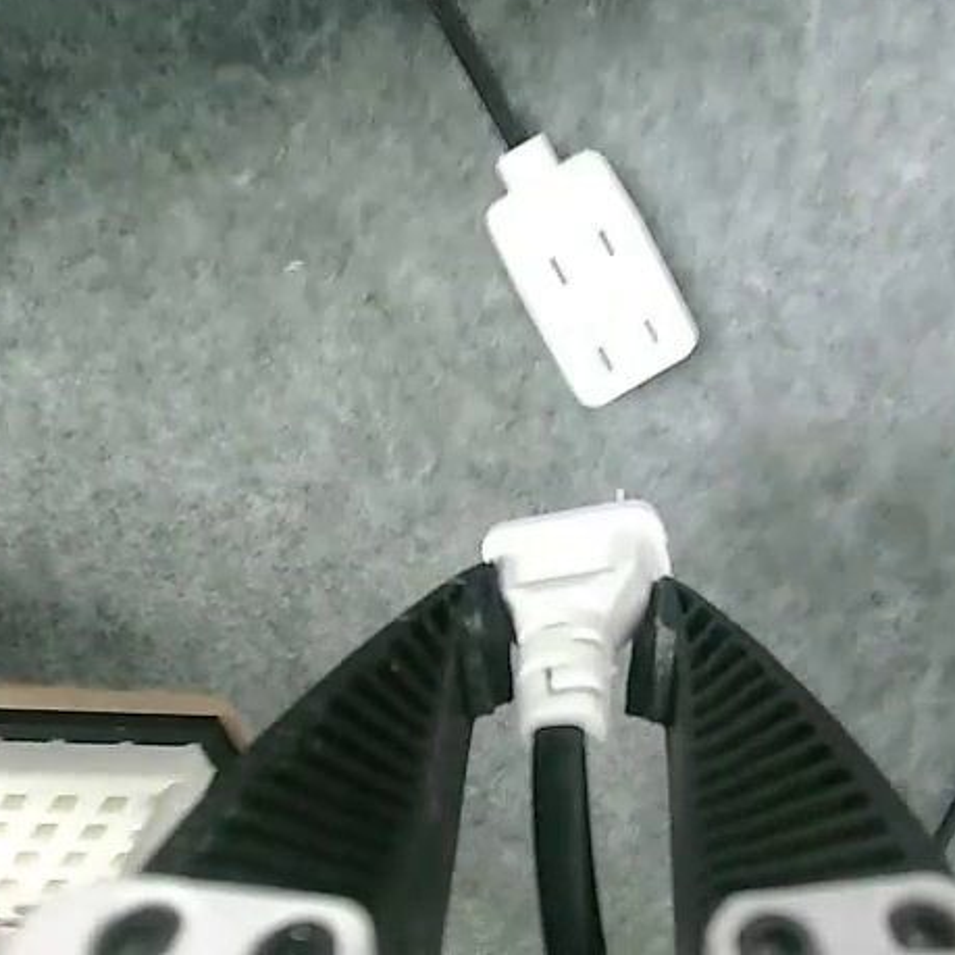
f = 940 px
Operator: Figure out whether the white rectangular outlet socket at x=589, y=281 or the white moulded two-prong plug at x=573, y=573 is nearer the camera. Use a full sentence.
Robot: Measured from the camera, the closer of the white moulded two-prong plug at x=573, y=573 and the white rectangular outlet socket at x=589, y=281 is the white moulded two-prong plug.
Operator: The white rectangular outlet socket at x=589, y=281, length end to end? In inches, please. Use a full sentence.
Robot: End to end, the white rectangular outlet socket at x=589, y=281 spans about 2.5 in.
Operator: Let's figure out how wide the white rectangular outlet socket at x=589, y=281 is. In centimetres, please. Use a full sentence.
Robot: The physical width of the white rectangular outlet socket at x=589, y=281 comes out to 3.2 cm.
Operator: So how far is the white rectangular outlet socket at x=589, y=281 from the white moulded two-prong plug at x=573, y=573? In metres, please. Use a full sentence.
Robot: The distance of the white rectangular outlet socket at x=589, y=281 from the white moulded two-prong plug at x=573, y=573 is about 0.102 m.
